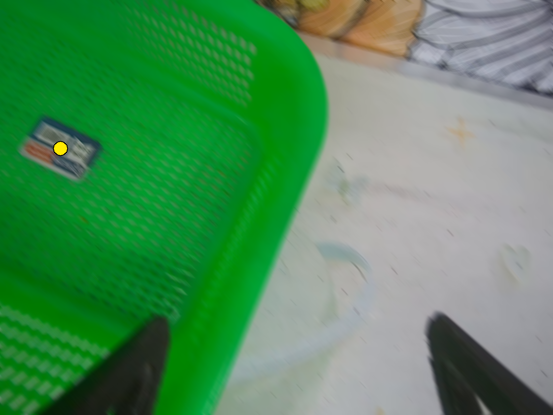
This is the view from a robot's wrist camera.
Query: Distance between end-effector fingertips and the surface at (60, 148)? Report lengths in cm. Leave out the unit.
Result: 26
